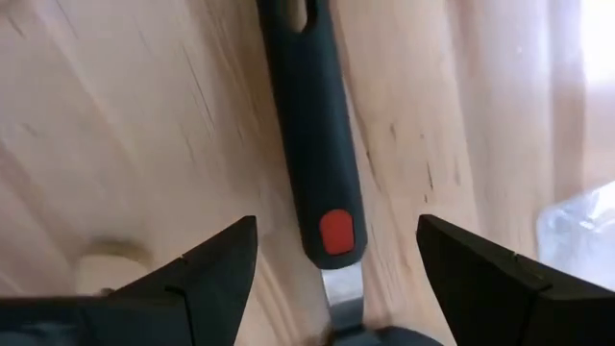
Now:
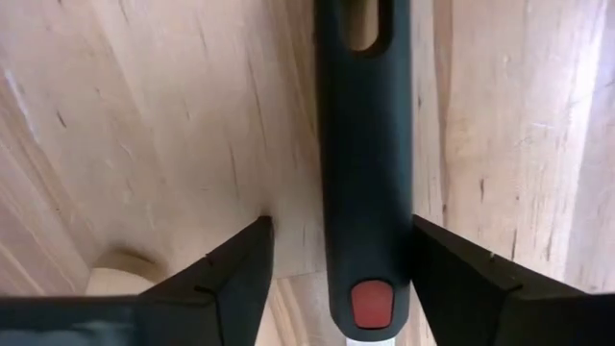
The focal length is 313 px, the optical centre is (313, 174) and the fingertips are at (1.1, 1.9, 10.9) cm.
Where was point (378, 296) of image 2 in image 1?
[340, 224]
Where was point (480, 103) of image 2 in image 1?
[374, 65]
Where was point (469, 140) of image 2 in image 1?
[373, 96]
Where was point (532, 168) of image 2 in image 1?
[427, 109]
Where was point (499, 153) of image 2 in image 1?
[399, 102]
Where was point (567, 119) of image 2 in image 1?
[440, 69]
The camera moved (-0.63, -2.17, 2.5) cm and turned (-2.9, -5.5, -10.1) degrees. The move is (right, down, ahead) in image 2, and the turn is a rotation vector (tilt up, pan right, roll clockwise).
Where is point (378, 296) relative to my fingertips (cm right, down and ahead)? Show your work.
Same point in image 1: (340, 224)
Lens distortion: small
Without the rotation = (340, 224) rotated by (2.9, 5.5, 10.1) degrees = (362, 215)
Disparity in y = 215 - 296 = -81 px
Pixels from centre = 215 - 174 = 41 px
Depth = (focal length × move down - pixels from centre × move ahead) / disparity = (313 × (-2.17) - 41 × 2.5) / (-81) = (-679.21 - 102.5) / (-81) = -781.71 / (-81) = 9.7 cm
Right of the camera = (x - centre x) × depth / focal length = (378 - 313) × 9.7 / 313 = 2.0 cm
Down from the camera = (y - centre y) × depth / focal length = (296 - 174) × 9.7 / 313 = 3.8 cm
From the fingertips = (right, down, depth) - fingertips = (2.0, 3.8, 9.7) - (1.1, 1.9, 10.9) = (0.9, 1.9, -1.2) cm
If I closed now, would that point be between the fingertips? maybe
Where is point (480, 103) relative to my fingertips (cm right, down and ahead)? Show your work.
Same point in image 1: (374, 65)
Lens distortion: small
Without the rotation = (374, 65) rotated by (2.9, 5.5, 10.1) degrees = (428, 60)
Disparity in x = 428 - 480 = -52 px
Pixels from centre = 428 - 313 = 115 px
Depth = (focal length × move right - pixels from centre × move ahead) / disparity = (313 × (-0.63) - 115 × 2.5) / (-52) = (-197.19 - 287.5) / (-52) = -484.69 / (-52) = 9.3 cm
Right of the camera = (x - centre x) × depth / focal length = (480 - 313) × 9.3 / 313 = 5.0 cm
Down from the camera = (y - centre y) × depth / focal length = (103 - 174) × 9.3 / 313 = -2.1 cm
From the fingertips = (right, down, depth) - fingertips = (5.0, -2.1, 9.3) - (1.1, 1.9, 10.9) = (3.9, -4.0, -1.6) cm
If I closed now, would that point be between the fingertips? no
